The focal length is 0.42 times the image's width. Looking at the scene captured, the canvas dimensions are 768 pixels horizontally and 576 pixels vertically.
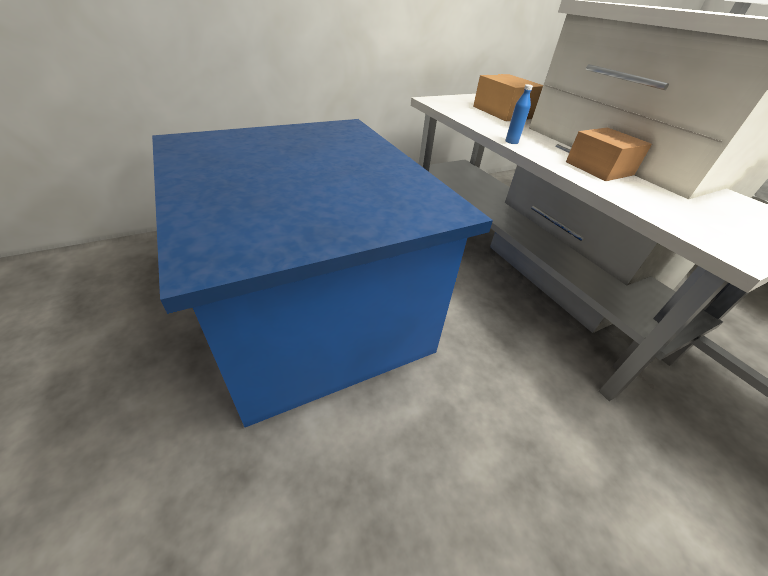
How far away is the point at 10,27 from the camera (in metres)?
1.574

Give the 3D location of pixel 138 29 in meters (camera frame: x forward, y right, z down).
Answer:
(1.762, -1.256, -1.322)

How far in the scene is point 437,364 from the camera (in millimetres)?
1724

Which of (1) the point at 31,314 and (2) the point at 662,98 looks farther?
(1) the point at 31,314

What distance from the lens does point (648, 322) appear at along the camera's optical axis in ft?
5.016

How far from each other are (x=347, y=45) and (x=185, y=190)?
5.385ft

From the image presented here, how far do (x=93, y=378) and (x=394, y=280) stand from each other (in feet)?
4.711

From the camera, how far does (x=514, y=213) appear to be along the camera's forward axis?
7.194 feet

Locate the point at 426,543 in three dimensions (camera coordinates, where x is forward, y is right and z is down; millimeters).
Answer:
(1171, 145, 869)

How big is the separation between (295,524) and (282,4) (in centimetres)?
256.1

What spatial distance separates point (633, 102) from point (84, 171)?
2889 mm

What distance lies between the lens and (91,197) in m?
2.119

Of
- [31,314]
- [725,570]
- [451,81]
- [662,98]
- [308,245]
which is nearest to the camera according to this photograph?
[308,245]

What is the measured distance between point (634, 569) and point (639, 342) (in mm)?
822

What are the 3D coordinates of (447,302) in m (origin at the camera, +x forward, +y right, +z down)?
(1.529, 0.282, 0.064)

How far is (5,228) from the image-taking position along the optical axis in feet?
6.635

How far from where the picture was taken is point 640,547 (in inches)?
47.37

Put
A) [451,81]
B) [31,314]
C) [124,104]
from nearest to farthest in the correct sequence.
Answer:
[31,314]
[124,104]
[451,81]

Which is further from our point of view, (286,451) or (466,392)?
(466,392)

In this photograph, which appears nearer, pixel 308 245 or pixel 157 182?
pixel 308 245

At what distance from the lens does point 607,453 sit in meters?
1.444

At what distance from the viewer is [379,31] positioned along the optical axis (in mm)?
2267

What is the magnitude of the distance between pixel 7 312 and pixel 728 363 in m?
3.481
